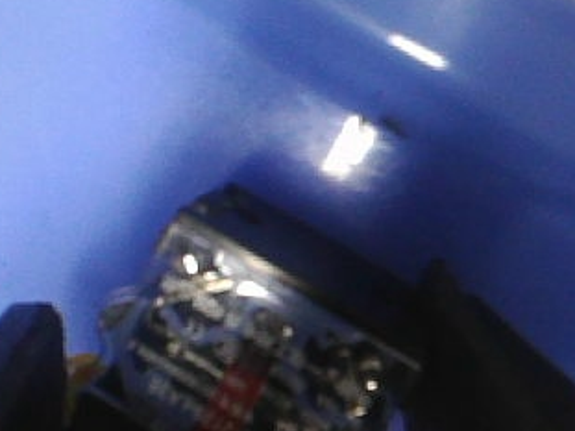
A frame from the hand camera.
the point at (409, 95) further than 17 cm from cam

no

Please give distance of the point at (198, 252) from the point at (526, 49).

around 4.8 cm

Where along the depth axis is the point at (198, 252), counting from the camera?

around 10.9 cm

Find the depth of the point at (526, 49).

around 11.4 cm

How far is the point at (198, 174) to the point at (294, 102)?

around 1.8 cm

Which is more close to camera, the point at (344, 330) or the point at (289, 132)?

the point at (344, 330)

